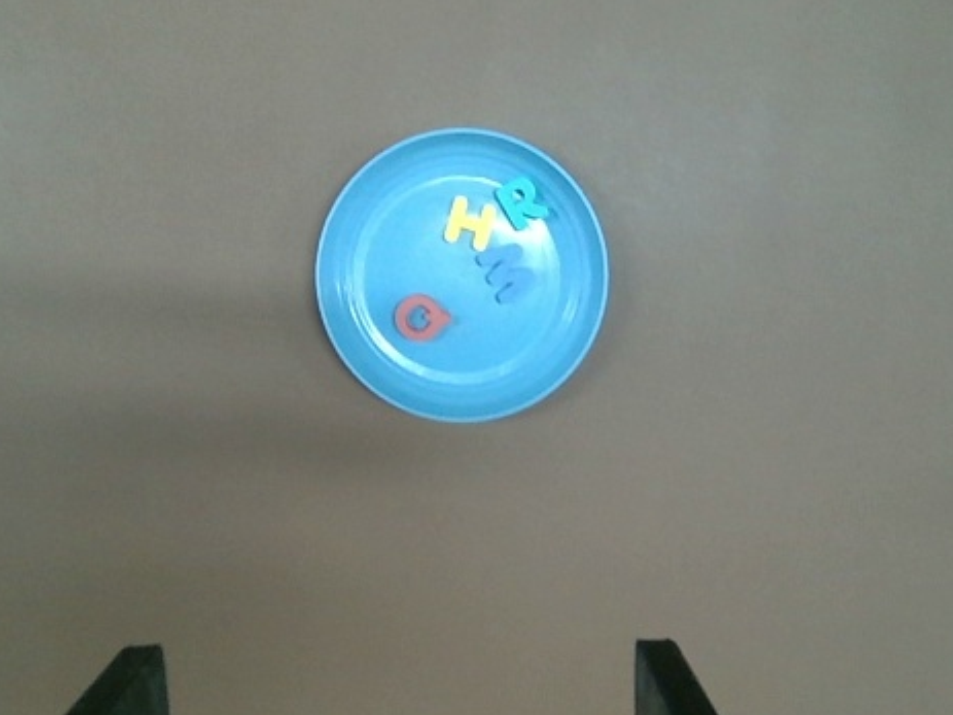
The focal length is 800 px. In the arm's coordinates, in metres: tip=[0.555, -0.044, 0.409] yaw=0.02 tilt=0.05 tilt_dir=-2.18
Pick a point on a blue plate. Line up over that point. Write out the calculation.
Blue plate: at (462, 250)
Where the gripper would land: (452, 355)
Offset right in the picture ~ 0.007 m
Offset up in the picture ~ 0.074 m
Picture right, in the arm's axes = (cos(yaw), sin(yaw)) = (cos(0.02), sin(0.02)) = (1.000, 0.020)
Picture up, in the arm's axes = (-sin(yaw), cos(yaw)) = (-0.020, 1.000)
Move = offset right * picture right + offset up * picture up = 0.007 * (1.000, 0.020) + 0.074 * (-0.020, 1.000) = (0.006, 0.074) m
New position = tip + move = (0.555, -0.044) + (0.006, 0.074) = (0.561, 0.030) m
Distance to move = sqrt(0.006**2 + 0.074**2) = 0.074 m
Lined up already (within 0.02 m)? 0.074 >= 0.02, so no
